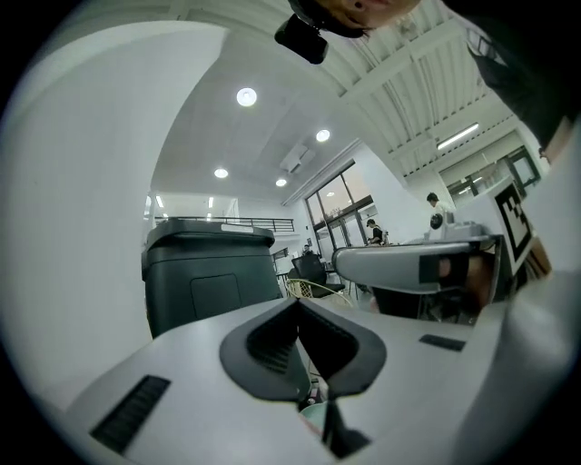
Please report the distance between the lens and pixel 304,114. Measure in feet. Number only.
11.2

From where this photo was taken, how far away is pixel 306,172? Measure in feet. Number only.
19.4

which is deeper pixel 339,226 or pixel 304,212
pixel 304,212

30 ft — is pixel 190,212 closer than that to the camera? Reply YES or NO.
YES

